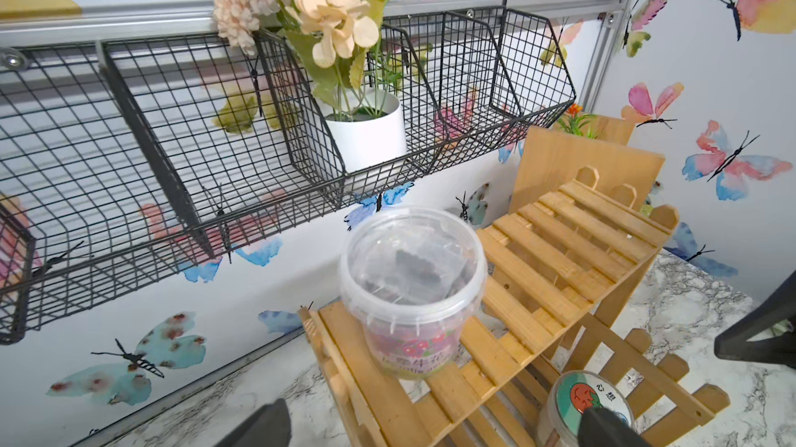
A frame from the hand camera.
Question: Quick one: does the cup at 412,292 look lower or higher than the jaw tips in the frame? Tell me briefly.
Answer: The cup at 412,292 is higher in the frame.

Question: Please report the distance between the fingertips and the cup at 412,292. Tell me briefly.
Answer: The cup at 412,292 lies roughly 0.047 m from the fingertips.

